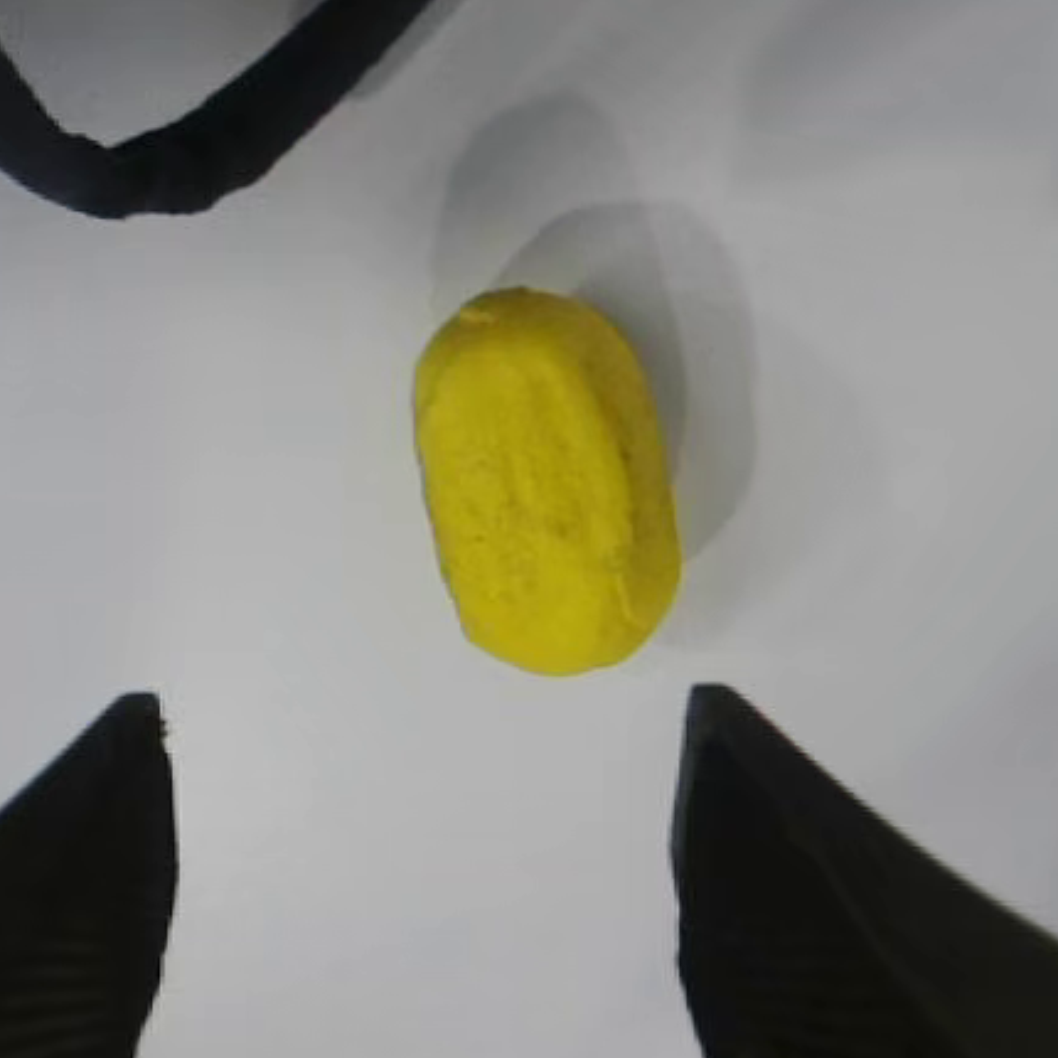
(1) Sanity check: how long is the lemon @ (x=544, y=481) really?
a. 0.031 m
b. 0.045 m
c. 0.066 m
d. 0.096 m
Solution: c.
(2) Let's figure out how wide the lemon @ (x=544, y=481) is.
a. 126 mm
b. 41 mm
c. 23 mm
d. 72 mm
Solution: b.
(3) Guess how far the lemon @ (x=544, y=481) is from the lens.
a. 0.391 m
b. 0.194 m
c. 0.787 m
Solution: b.
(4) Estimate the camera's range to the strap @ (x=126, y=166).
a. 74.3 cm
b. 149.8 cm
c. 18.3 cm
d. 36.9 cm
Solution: c.
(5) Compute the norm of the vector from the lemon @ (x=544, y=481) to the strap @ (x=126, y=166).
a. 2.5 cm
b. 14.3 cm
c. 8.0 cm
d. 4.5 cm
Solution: c.
